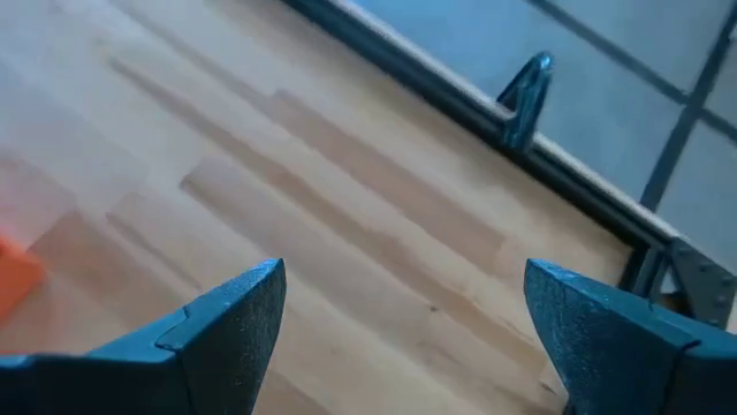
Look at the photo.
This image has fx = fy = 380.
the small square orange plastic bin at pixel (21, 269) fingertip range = 0.24 m
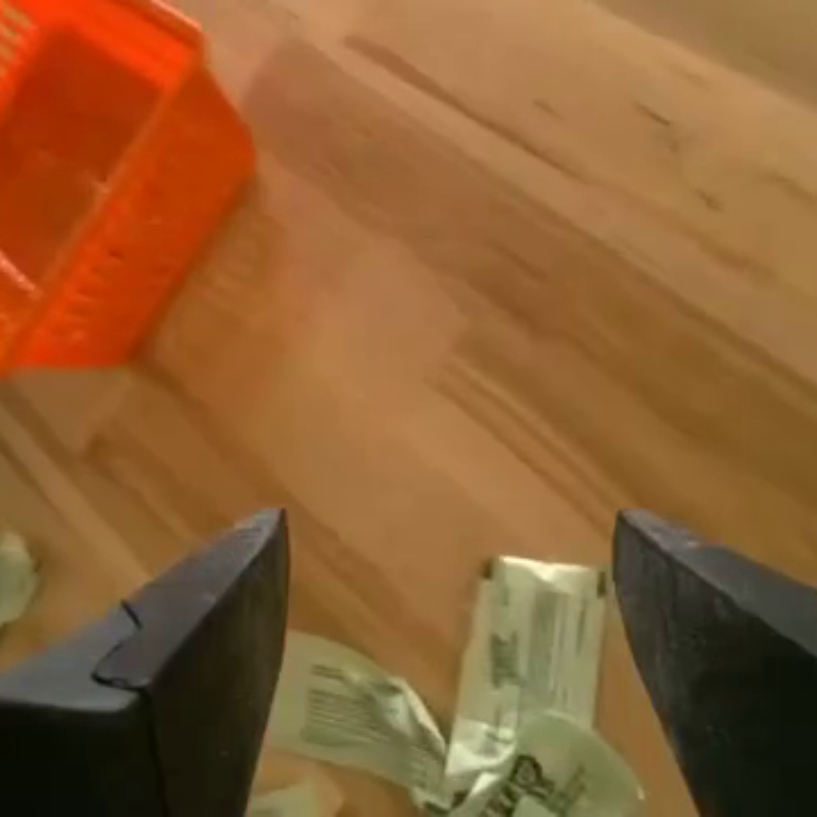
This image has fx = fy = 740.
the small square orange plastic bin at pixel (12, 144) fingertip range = 0.28 m
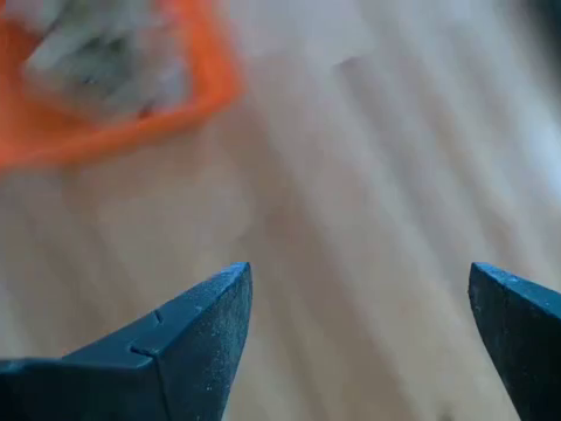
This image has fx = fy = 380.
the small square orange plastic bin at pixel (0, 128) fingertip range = 0.18 m
